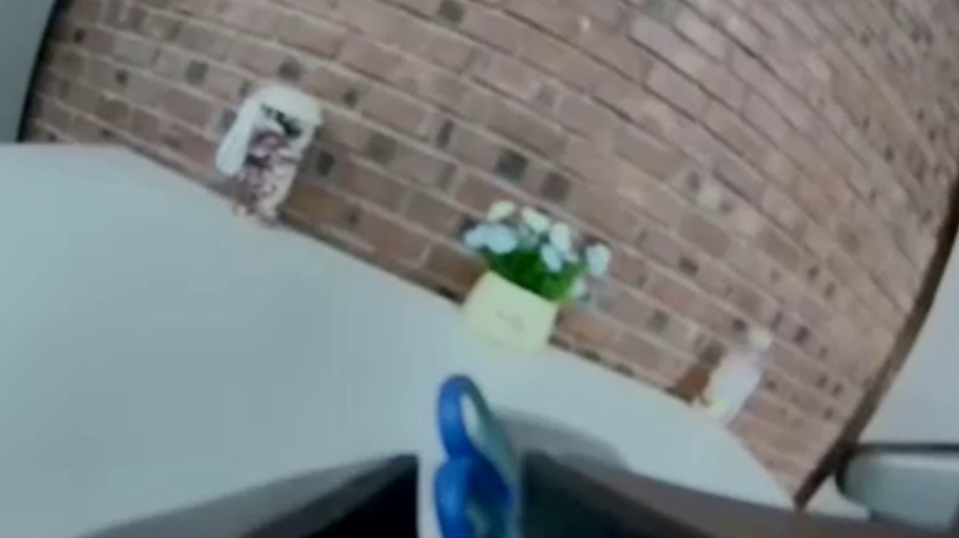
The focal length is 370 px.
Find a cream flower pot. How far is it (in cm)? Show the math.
Position in the image: (502, 313)
Edge pixels: (470, 295), (549, 335)
Size in pixels = sqrt((549 - 470)^2 + (335 - 295)^2) = 89 px
True size ≈ 12.0 cm
Depth = focal length * true size / size in pixels = 370 * 12.0 / 89 = 49.9 cm
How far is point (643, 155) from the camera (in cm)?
53.4
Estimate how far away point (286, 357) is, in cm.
26.5
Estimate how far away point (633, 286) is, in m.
0.59
